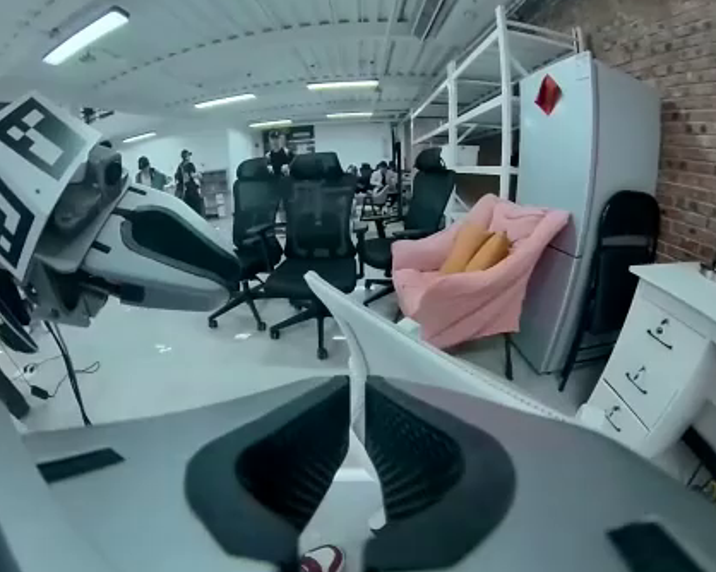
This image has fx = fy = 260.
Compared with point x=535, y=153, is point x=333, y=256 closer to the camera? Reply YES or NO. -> NO
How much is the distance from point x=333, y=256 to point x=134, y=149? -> 6.15 metres
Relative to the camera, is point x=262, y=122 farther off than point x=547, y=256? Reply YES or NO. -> YES
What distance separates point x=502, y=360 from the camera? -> 1.37 metres
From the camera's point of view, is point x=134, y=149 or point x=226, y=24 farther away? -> Point x=134, y=149
